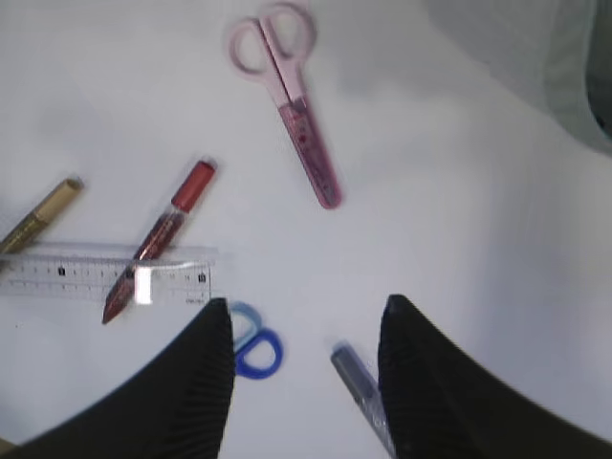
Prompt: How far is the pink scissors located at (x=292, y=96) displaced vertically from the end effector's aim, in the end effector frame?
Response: For the arm to point straight at the pink scissors located at (x=292, y=96), its up/down shift in the gripper's own frame is 2.0 centimetres up.

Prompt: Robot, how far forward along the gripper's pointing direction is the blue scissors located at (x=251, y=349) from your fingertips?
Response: The forward offset of the blue scissors located at (x=251, y=349) from the gripper's fingertips along the approach axis is 15.0 centimetres.

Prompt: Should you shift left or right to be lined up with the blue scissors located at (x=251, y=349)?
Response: Horizontally, the blue scissors located at (x=251, y=349) are offset from the gripper to the left.

